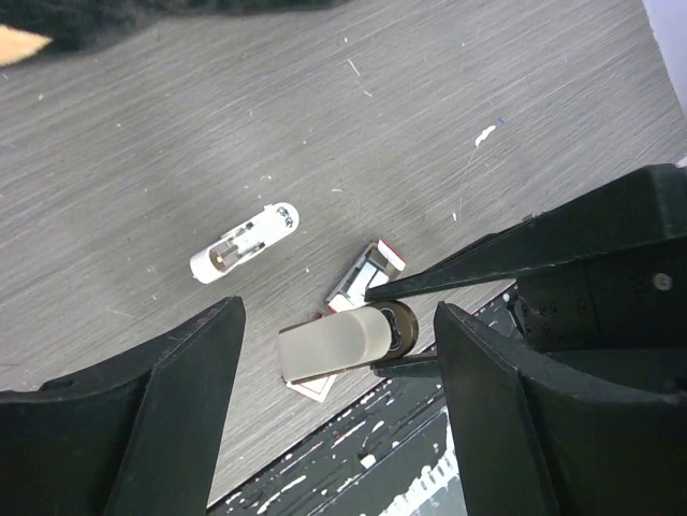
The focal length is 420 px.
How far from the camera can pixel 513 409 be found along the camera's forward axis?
0.082 meters

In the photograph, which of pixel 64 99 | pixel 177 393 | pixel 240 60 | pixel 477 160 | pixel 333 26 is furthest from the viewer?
pixel 477 160

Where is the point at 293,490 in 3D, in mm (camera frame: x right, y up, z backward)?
(-45, -206, -373)

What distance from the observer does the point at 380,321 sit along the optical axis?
0.549 ft

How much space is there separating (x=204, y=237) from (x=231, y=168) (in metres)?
0.062

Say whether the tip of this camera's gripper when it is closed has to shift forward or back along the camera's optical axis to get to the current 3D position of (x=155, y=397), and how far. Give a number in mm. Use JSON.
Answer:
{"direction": "back", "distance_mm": 68}

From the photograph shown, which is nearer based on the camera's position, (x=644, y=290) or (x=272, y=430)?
(x=644, y=290)

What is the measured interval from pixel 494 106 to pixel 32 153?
1.352ft

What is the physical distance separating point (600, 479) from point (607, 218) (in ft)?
0.311

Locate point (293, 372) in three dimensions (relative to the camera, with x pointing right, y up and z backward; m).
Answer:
(-0.022, -0.049, -0.185)

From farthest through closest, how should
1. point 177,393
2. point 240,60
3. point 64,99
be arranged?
point 240,60
point 64,99
point 177,393

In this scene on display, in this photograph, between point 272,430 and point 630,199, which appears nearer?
point 630,199

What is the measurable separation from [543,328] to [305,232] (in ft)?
0.743

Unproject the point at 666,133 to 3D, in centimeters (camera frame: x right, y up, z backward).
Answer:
(39.6, 15.4, -51.2)

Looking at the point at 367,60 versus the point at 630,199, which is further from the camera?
the point at 367,60

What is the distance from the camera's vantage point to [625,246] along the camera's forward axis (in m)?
0.126

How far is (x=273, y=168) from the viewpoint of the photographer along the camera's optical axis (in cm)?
36.3

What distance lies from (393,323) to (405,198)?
0.241 meters

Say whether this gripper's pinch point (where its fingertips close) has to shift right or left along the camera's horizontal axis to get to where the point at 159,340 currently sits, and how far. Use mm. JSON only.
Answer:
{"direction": "left", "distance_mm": 42}

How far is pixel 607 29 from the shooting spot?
0.478m

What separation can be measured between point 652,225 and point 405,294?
0.296 ft

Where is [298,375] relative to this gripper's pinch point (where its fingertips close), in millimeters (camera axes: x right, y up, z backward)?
(-17, -34, -34)

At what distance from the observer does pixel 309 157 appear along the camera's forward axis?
37.2cm

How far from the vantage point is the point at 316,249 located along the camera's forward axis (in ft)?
1.234

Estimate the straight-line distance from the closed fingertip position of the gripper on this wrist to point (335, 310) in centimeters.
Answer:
22.1

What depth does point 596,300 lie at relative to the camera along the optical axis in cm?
15.9

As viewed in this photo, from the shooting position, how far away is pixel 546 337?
7.51 inches
